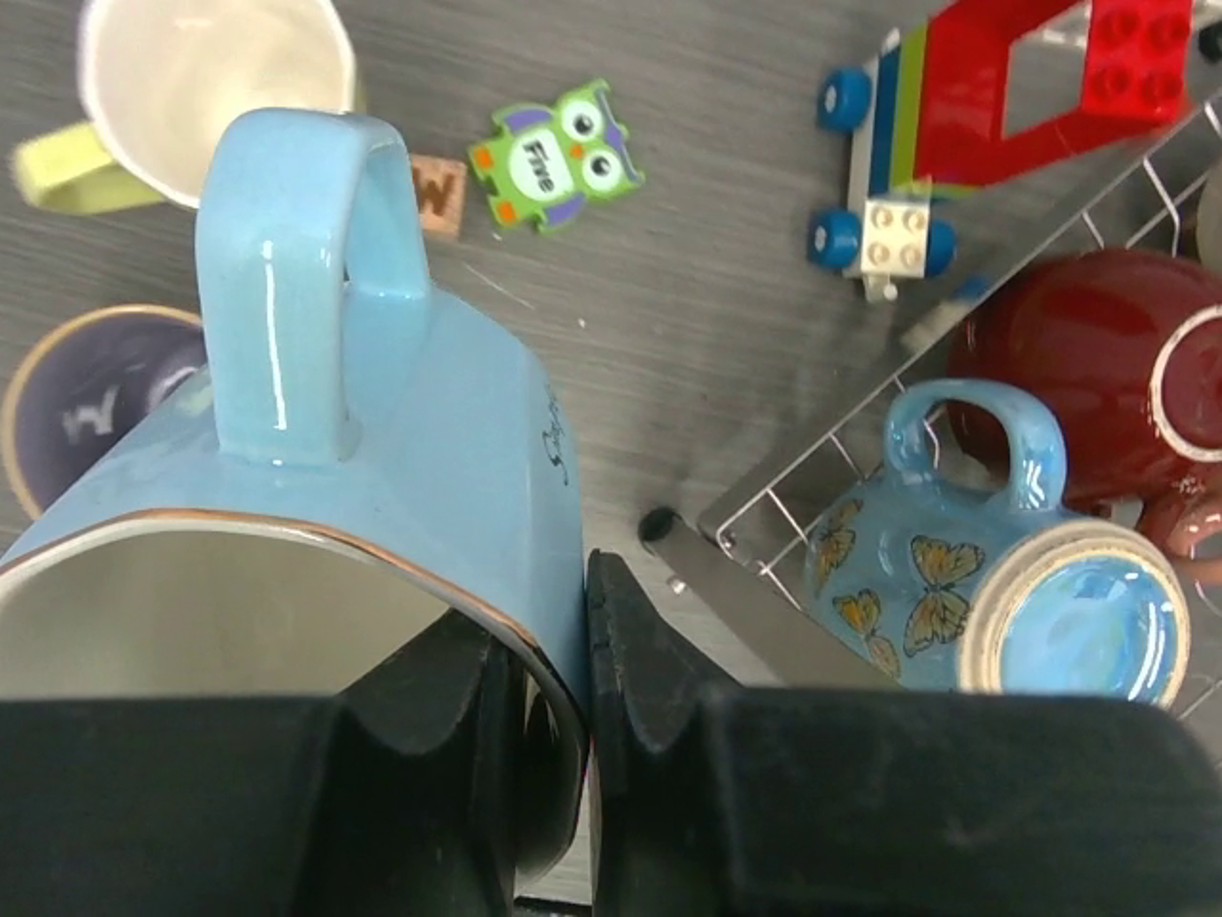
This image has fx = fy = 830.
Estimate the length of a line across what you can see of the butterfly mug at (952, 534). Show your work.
Actual size ≈ 12.3 cm
Edges: (814, 526), (1153, 547)
Size in the image = sqrt((1153 - 814)^2 + (547 - 526)^2) = 340 px
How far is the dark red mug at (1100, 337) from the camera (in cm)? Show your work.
Actual size ≈ 10.0 cm
Edges: (1035, 264), (1214, 464)
Size in the image = sqrt((1214 - 1035)^2 + (464 - 264)^2) = 268 px
Depth = focal length * actual size / size in the image = 830 * 10.0 / 268 = 31.0 cm
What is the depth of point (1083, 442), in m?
0.310
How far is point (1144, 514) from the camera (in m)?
0.319
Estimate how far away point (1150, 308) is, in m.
0.296
